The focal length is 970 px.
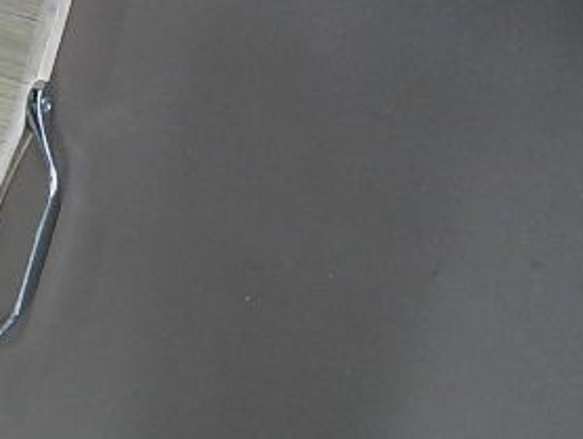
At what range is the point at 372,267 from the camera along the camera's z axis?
0.344 meters

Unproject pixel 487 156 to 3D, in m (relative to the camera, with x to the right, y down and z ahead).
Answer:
(0.066, -0.021, 0.339)

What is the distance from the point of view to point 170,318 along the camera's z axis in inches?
13.82

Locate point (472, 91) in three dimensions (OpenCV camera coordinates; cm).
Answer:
(6.1, -4.4, 33.9)

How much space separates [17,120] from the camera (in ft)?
1.122

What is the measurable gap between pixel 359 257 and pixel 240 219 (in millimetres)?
44

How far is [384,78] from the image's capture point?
342 mm

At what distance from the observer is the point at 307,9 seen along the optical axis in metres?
0.344

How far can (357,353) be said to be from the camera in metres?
0.345

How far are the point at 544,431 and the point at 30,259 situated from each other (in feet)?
0.622

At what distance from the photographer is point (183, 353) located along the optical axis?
0.351 metres

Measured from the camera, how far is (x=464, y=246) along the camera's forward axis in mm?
341

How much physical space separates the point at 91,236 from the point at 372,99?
0.113 m

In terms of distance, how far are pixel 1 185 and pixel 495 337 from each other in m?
0.182

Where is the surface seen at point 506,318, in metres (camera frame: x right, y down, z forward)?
(0.072, 0.033, 0.340)

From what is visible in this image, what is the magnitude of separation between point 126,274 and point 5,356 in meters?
0.057

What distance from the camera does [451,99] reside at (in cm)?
34.0

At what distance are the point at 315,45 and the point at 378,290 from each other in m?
0.089
